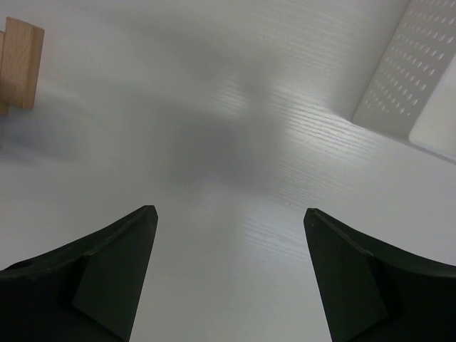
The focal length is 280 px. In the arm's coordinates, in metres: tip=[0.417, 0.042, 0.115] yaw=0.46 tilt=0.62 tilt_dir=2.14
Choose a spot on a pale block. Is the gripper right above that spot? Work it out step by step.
Pale block: at (18, 64)
Spot straight below the gripper: (239, 165)
Offset right in the picture ≈ -0.199 m
Offset up in the picture ≈ 0.093 m
Picture right, in the arm's axes = (cos(yaw), sin(yaw)) = (cos(0.46), sin(0.46)) = (0.896, 0.444)
Picture up, in the arm's axes = (-sin(yaw), cos(yaw)) = (-0.444, 0.896)
Move = offset right × picture right + offset up × picture up = -0.199 × (0.896, 0.444) + 0.093 × (-0.444, 0.896) = (-0.220, -0.005) m
New position = tip + move = (0.417, 0.042) + (-0.220, -0.005) = (0.197, 0.037) m
Length of the move = √((-0.220)² + (-0.005)²) = 0.220 m
Lined up (within 0.02 m)? 0.220 ≥ 0.02, so no
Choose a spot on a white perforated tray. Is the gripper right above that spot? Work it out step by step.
White perforated tray: at (413, 78)
Spot straight below the gripper: (239, 165)
Offset right in the picture ≈ 0.116 m
Offset up in the picture ≈ 0.074 m
Picture right, in the arm's axes = (cos(yaw), sin(yaw)) = (cos(0.46), sin(0.46)) = (0.896, 0.444)
Picture up, in the arm's axes = (-sin(yaw), cos(yaw)) = (-0.444, 0.896)
Move = offset right × picture right + offset up × picture up = 0.116 × (0.896, 0.444) + 0.074 × (-0.444, 0.896) = (0.071, 0.118) m
New position = tip + move = (0.417, 0.042) + (0.071, 0.118) = (0.488, 0.160) m
Length of the move = √(0.071² + 0.118²) = 0.138 m
Lined up (within 0.02 m)? 0.138 ≥ 0.02, so no
